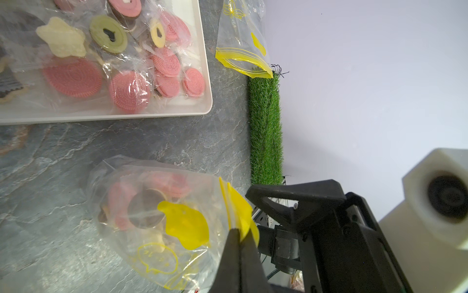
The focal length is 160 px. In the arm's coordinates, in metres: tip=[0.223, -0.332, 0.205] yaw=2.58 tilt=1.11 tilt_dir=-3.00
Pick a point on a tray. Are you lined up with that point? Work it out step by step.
Tray: at (43, 114)
Going straight down, the gripper lands at: (106, 204)
Gap right in the picture ≈ -0.060 m
Gap up in the picture ≈ 0.086 m
Picture right, in the arm's axes = (cos(yaw), sin(yaw)) = (cos(2.58), sin(2.58)) = (-0.846, 0.533)
Picture up, in the arm's axes = (-sin(yaw), cos(yaw)) = (-0.533, -0.846)
Move = gap right × picture right + gap up × picture up = -0.060 × (-0.846, 0.533) + 0.086 × (-0.533, -0.846) = (0.005, -0.105) m
New position = tip + move = (0.223, -0.332) + (0.005, -0.105) = (0.228, -0.437) m
Length of the move = √(0.005² + (-0.105)²) = 0.105 m
Lined up (within 0.02 m)? 0.105 ≥ 0.02, so no
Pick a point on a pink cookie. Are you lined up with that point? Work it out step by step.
Pink cookie: at (194, 80)
Going straight down, the gripper lands at: (106, 204)
Gap right in the picture ≈ 0.105 m
Gap up in the picture ≈ 0.184 m
Picture right, in the arm's axes = (cos(yaw), sin(yaw)) = (cos(2.58), sin(2.58)) = (-0.846, 0.533)
Picture up, in the arm's axes = (-sin(yaw), cos(yaw)) = (-0.533, -0.846)
Move = gap right × picture right + gap up × picture up = 0.105 × (-0.846, 0.533) + 0.184 × (-0.533, -0.846) = (-0.187, -0.100) m
New position = tip + move = (0.223, -0.332) + (-0.187, -0.100) = (0.036, -0.432) m
Length of the move = √((-0.187)² + (-0.100)²) = 0.212 m
Lined up (within 0.02 m)? 0.212 ≥ 0.02, so no
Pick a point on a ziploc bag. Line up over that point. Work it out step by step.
Ziploc bag: at (241, 45)
Going straight down, the gripper lands at: (106, 204)
Gap right in the picture ≈ 0.206 m
Gap up in the picture ≈ 0.298 m
Picture right, in the arm's axes = (cos(yaw), sin(yaw)) = (cos(2.58), sin(2.58)) = (-0.846, 0.533)
Picture up, in the arm's axes = (-sin(yaw), cos(yaw)) = (-0.533, -0.846)
Move = gap right × picture right + gap up × picture up = 0.206 × (-0.846, 0.533) + 0.298 × (-0.533, -0.846) = (-0.333, -0.142) m
New position = tip + move = (0.223, -0.332) + (-0.333, -0.142) = (-0.110, -0.474) m
Length of the move = √((-0.333)² + (-0.142)²) = 0.362 m
Already lined up (within 0.02 m)? 0.362 ≥ 0.02, so no
